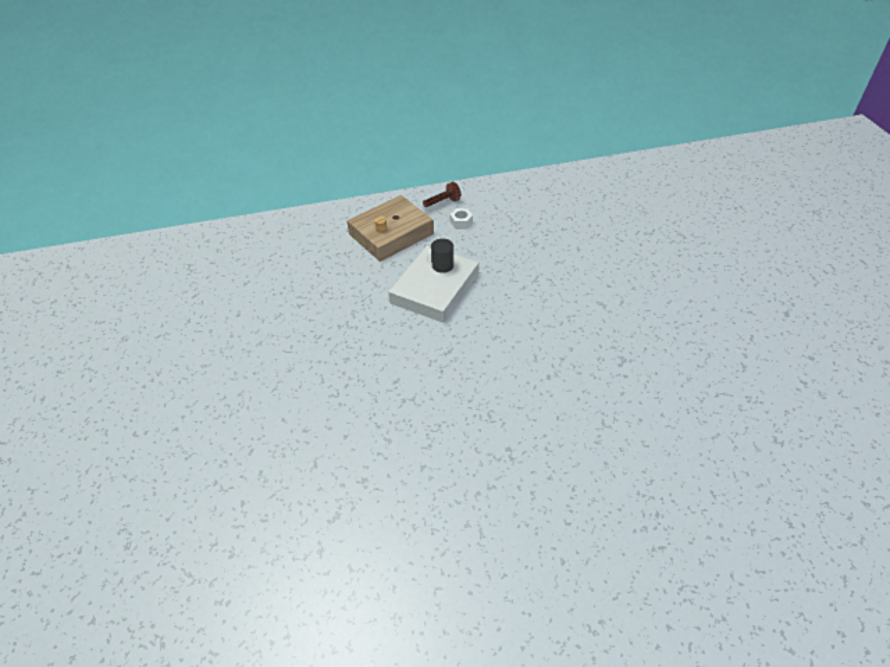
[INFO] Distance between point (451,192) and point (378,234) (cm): 9.8
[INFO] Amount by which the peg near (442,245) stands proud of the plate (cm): 2.3
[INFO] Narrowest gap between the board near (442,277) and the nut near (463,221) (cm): 4.8
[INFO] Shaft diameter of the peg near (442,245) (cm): 2.0
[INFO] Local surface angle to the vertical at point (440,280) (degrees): 89
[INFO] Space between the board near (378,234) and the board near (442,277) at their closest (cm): 2.3
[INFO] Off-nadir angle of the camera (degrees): 43
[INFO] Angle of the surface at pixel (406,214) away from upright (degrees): 89
